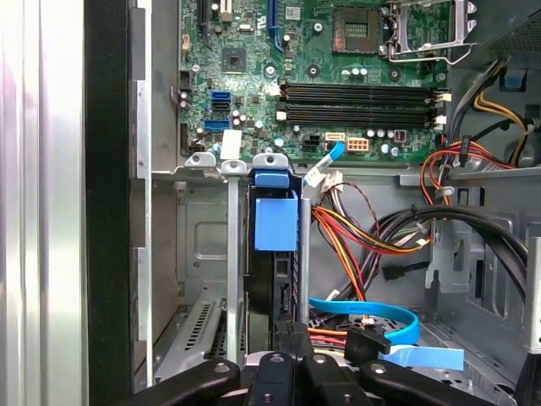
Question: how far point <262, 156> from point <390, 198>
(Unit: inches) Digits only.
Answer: 7.9

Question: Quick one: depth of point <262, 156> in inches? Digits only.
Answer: 6.5

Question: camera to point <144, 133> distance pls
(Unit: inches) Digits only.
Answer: 6.1

